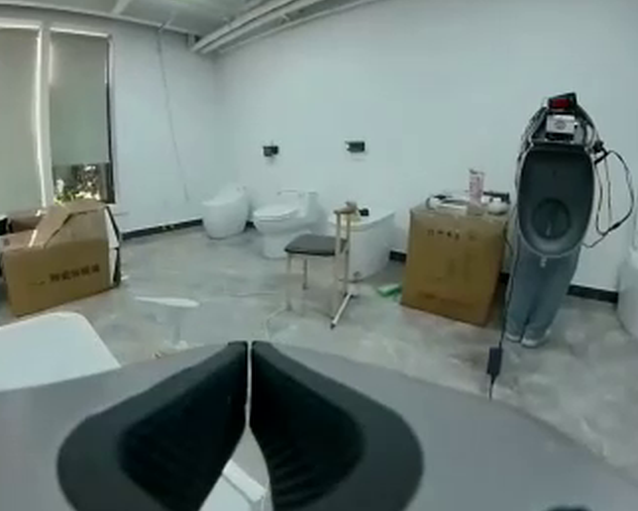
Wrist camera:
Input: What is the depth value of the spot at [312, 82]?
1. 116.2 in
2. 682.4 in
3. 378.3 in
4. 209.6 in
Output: 1
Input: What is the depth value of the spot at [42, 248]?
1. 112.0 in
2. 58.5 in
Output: 2
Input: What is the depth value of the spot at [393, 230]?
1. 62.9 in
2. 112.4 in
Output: 2
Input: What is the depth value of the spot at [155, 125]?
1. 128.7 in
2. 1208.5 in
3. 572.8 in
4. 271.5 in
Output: 1
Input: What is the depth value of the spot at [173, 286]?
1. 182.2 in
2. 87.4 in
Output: 2
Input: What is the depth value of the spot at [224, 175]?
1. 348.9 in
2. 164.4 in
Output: 2
